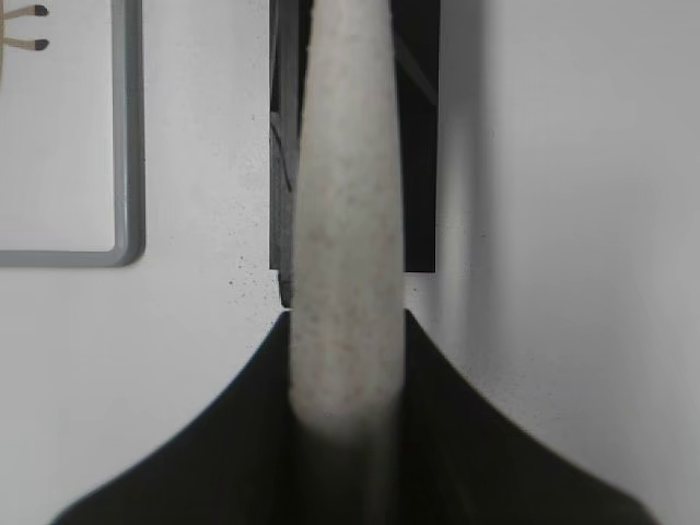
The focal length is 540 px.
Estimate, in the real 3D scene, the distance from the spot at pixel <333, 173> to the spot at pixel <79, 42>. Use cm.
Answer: 22.7 centimetres.
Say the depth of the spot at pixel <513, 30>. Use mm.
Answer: 244 millimetres.
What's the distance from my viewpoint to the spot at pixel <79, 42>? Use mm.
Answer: 254 millimetres.
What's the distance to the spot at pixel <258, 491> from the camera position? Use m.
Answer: 0.060 metres.
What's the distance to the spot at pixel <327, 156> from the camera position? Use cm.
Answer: 8.4 centimetres.
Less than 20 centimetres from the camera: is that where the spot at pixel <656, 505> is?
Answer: No.
